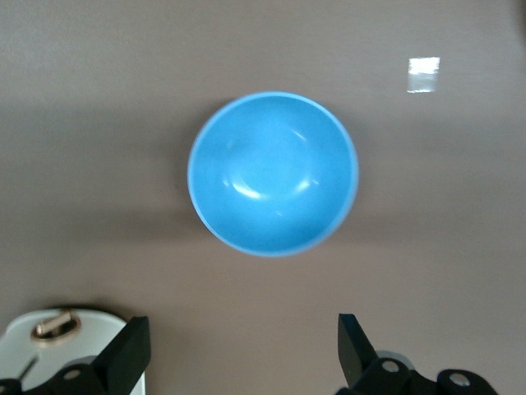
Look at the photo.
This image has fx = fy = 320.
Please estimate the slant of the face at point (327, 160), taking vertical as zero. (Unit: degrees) 33°
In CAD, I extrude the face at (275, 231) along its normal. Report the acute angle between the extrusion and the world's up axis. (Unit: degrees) 57°
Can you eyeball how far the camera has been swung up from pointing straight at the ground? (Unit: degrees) 18°
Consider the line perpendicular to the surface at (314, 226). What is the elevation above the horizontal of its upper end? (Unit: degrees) 24°
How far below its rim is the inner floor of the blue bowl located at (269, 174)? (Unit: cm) 4.5 centimeters
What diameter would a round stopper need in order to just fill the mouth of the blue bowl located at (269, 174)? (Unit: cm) 12.6 centimeters
